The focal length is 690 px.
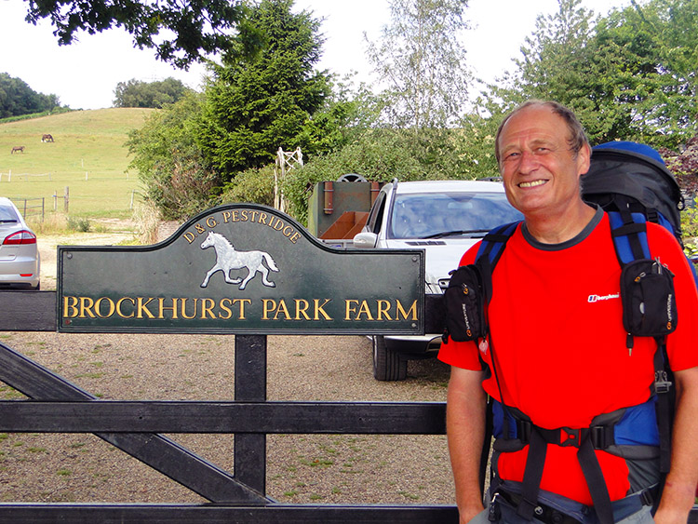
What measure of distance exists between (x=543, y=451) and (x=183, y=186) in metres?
25.7

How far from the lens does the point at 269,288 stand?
251cm

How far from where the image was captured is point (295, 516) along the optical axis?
2.47m

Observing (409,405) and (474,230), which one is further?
(474,230)

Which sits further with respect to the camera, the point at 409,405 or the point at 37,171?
the point at 37,171

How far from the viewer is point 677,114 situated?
25.4 m

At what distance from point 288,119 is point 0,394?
904 inches

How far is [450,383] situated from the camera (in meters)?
2.15

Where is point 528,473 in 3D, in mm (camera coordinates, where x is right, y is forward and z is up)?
(462, 1790, -545)

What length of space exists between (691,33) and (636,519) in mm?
29427

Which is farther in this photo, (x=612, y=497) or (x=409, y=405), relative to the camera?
(x=409, y=405)

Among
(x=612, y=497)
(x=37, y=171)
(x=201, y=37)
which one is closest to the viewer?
(x=612, y=497)

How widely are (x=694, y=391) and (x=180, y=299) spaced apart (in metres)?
1.68

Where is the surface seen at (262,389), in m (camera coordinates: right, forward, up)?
(-0.30, 2.46, -0.45)

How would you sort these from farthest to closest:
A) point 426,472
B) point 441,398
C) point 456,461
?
point 441,398 → point 426,472 → point 456,461

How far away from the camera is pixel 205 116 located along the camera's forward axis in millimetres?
29359

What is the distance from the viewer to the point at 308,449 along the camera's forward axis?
16.6 ft

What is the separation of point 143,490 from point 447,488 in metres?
1.88

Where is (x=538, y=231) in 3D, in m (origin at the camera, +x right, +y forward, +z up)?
(0.53, 1.93, 0.09)

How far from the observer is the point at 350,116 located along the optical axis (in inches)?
1150

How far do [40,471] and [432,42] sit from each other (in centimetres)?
2512

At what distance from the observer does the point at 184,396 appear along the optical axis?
6320 millimetres

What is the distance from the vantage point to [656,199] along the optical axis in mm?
2008
